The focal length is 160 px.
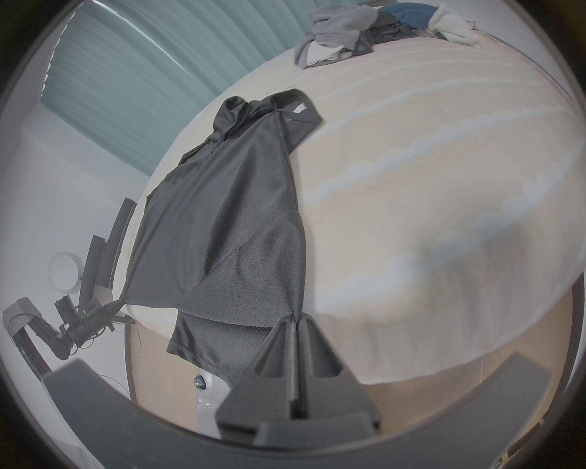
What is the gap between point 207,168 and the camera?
22.8cm

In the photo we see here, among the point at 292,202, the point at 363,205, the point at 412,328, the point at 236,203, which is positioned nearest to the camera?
the point at 412,328

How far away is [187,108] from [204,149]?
1618 millimetres

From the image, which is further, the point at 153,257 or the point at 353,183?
the point at 153,257

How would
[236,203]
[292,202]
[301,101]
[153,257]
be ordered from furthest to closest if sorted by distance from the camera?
[153,257] → [301,101] → [236,203] → [292,202]

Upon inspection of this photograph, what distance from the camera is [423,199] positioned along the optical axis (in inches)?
3.09

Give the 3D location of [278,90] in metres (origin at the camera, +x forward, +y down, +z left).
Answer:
(0.257, -0.301, 0.029)

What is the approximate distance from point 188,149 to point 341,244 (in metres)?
0.586

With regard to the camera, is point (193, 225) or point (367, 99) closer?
point (367, 99)

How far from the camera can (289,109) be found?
0.621 ft

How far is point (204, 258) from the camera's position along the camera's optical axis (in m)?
0.145

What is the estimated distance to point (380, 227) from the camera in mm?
88

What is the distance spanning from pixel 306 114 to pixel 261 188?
11.4cm

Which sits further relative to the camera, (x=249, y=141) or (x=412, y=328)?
(x=249, y=141)

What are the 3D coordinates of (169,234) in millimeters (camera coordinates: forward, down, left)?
(225, 0, 207)

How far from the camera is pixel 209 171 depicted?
0.700 ft

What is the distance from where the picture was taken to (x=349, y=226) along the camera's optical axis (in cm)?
9.7

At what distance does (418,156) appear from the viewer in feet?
0.287

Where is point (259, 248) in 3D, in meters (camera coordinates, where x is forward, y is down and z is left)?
(0.117, 0.010, 0.025)

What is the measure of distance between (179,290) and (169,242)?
0.101 meters

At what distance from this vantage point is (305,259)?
3.99 inches

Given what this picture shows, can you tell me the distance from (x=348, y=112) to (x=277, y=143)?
3.32 inches

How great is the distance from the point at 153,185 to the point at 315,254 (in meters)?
0.898
